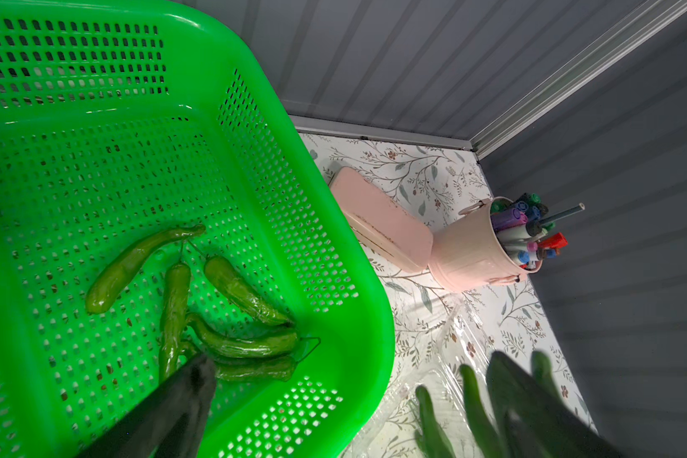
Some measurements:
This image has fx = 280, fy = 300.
<question>Laying a cloth over one half of the frame, left or right, which half leaves the part of the green basket near (119, 129) uncovered?</question>
<answer>Right.</answer>
<question>Sliding the pen pot near (469, 261) straight sideways out of the frame, which way is the longer trip, left or right?</question>
<answer>Left.</answer>
<question>Hit the pen pot near (469, 261) from its left side, as seen in the image: would it move toward the picture's middle?</question>
<answer>No.</answer>
